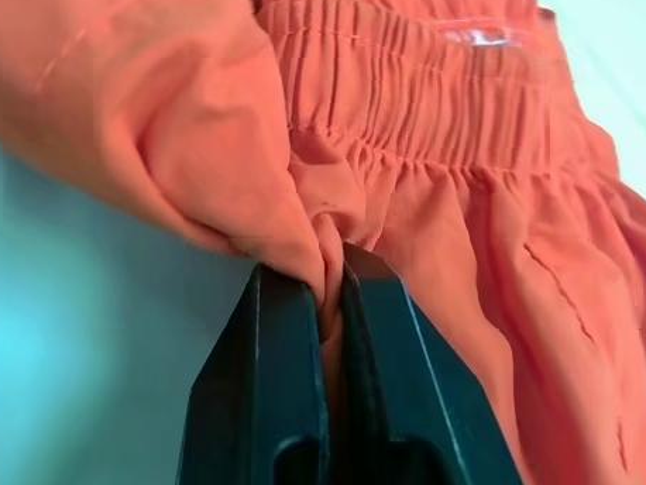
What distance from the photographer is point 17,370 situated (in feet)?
0.271

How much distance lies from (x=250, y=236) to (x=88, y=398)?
3.9cm

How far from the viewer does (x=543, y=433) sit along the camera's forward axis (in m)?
0.098

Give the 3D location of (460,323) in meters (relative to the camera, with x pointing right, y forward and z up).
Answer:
(0.023, 0.099, -0.014)

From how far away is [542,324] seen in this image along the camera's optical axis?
0.102 metres

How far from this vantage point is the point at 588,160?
14.5cm

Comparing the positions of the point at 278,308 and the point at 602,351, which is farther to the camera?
the point at 602,351

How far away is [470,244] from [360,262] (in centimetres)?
3.9

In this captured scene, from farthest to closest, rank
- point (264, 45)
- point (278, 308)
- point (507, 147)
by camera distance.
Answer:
point (507, 147) → point (264, 45) → point (278, 308)

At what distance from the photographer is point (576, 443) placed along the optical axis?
0.096 m

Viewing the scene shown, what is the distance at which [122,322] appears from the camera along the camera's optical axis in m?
0.092

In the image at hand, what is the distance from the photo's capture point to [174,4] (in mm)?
77

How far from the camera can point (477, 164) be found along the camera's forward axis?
11.9cm

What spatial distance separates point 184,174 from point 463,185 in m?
0.065

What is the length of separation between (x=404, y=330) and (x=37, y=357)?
57mm

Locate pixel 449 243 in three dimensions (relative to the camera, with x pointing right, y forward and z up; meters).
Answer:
(0.023, 0.106, 0.000)

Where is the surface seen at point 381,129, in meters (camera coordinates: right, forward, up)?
(0.011, 0.111, 0.022)

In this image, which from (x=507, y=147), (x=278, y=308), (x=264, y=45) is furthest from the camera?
(x=507, y=147)

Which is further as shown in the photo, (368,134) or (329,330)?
(368,134)

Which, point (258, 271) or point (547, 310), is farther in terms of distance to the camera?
point (547, 310)

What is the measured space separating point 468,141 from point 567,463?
2.46 inches

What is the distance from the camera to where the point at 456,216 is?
0.110m

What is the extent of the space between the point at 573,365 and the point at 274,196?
6.1cm
